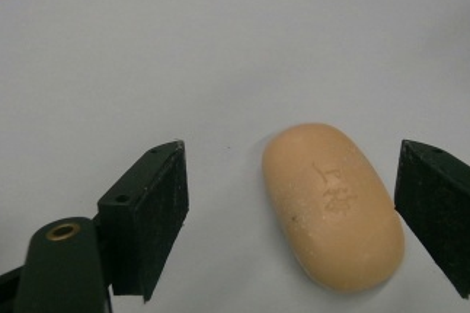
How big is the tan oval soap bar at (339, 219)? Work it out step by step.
Physical size ≈ 8.9 cm
Opposite edges: (292, 126), (372, 285)
Apparent size = sqrt((372 - 292)^2 + (285 - 126)^2) = 178 px
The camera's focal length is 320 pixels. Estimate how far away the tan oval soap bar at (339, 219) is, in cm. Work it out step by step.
Distance = focal length * physical size / apparent size = 320 * 8.9 / 178 = 16.0 cm
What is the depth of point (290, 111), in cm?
21.4
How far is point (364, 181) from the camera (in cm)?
15.9
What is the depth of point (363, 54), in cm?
24.4
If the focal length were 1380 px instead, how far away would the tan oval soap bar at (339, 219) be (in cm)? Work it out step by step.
Distance = focal length * physical size / apparent size = 1380 * 8.9 / 178 = 69.0 cm
